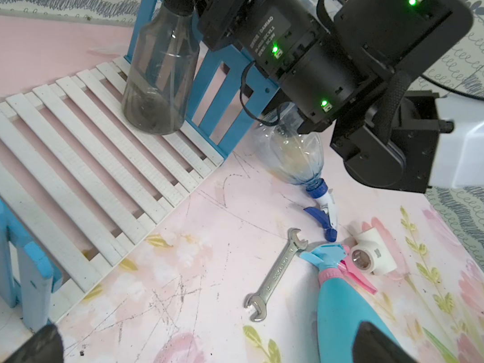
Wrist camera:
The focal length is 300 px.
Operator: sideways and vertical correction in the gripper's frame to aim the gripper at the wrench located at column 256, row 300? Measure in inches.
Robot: 2.2 to the right; 7.8 down
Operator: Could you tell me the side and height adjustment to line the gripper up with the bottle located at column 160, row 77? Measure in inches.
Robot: 2.0 to the left; 0.9 up
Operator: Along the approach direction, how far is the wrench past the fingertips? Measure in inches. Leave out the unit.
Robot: 7.4
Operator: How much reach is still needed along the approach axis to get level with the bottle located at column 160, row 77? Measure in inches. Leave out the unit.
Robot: 10.8
